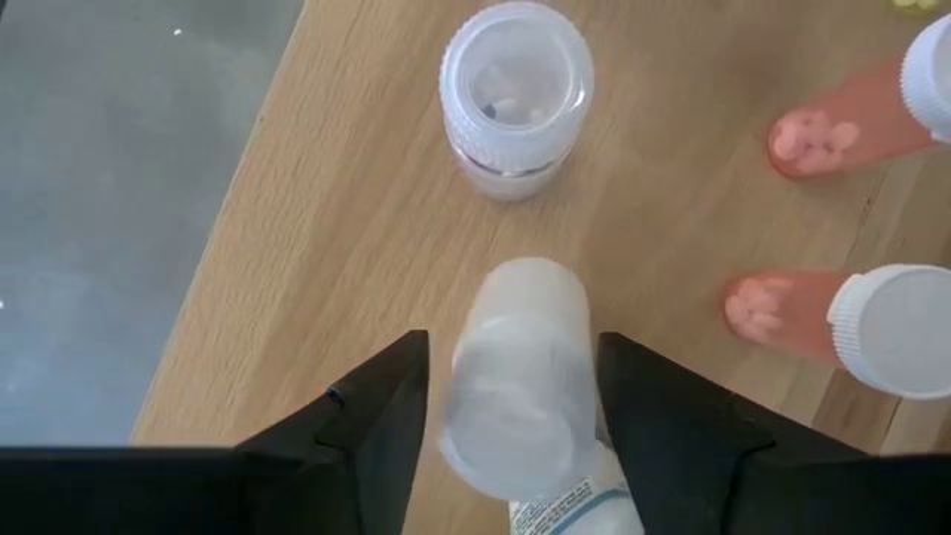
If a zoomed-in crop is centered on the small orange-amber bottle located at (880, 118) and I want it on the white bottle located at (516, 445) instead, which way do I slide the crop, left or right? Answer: left
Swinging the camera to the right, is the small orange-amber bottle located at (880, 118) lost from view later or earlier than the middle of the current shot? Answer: later
